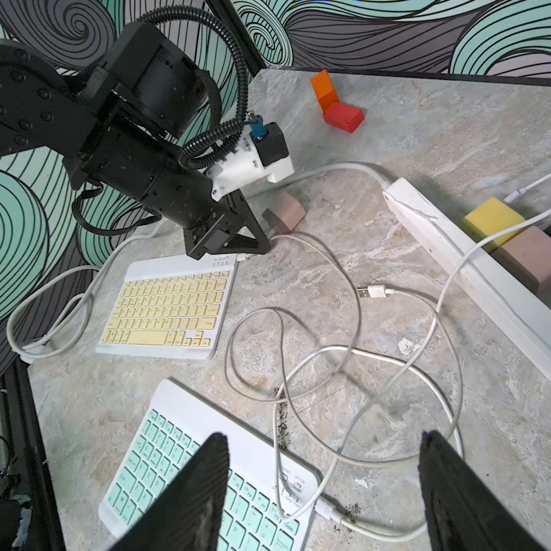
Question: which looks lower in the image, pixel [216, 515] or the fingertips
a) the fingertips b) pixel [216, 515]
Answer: b

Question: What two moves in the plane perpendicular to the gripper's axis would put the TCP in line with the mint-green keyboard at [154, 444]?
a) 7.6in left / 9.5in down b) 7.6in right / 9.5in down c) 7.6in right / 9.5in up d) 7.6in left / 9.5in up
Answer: a

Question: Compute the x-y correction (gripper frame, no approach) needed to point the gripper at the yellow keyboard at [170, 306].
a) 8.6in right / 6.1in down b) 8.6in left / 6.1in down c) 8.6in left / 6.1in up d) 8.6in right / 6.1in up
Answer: b

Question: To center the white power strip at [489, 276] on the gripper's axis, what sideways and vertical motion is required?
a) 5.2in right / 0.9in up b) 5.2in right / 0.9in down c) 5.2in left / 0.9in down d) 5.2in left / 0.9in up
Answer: b

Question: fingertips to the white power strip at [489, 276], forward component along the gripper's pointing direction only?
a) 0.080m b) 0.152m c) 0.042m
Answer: b

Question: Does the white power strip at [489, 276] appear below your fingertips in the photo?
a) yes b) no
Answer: b

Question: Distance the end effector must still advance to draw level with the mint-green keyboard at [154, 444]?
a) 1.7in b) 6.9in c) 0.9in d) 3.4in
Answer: b

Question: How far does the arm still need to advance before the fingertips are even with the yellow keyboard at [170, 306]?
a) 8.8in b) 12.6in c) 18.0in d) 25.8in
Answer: b

